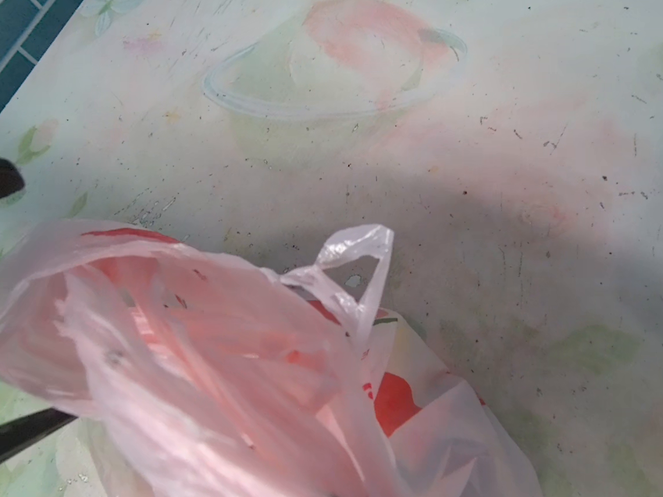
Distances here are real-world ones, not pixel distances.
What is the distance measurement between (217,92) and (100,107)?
0.548ft

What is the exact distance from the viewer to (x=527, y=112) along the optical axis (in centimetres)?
31.3

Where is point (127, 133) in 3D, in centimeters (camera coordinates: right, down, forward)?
(-23.0, -11.9, 47.4)

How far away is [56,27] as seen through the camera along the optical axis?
646 millimetres

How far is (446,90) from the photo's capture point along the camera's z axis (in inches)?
13.67

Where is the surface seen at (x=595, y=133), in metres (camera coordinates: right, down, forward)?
(0.197, -0.079, 0.286)

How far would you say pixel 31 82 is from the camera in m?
0.58

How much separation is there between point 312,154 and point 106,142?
26.7 centimetres

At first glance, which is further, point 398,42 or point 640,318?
point 398,42

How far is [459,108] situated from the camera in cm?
33.6

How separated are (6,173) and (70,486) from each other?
294 mm

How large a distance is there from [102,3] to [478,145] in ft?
1.89

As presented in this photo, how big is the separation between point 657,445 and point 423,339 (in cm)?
14.4

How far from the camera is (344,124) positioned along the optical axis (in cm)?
37.1

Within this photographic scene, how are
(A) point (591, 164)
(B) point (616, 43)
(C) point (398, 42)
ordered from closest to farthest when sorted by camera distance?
(A) point (591, 164)
(B) point (616, 43)
(C) point (398, 42)

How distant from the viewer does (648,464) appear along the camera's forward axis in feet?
0.66

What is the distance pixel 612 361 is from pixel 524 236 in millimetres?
93

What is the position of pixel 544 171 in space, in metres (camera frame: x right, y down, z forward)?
(0.160, -0.053, 0.288)

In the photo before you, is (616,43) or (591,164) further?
(616,43)

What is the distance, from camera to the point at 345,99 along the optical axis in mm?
383

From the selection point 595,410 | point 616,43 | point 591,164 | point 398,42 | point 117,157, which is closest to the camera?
point 595,410

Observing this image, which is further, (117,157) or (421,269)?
(117,157)

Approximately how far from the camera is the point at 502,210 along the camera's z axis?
287mm
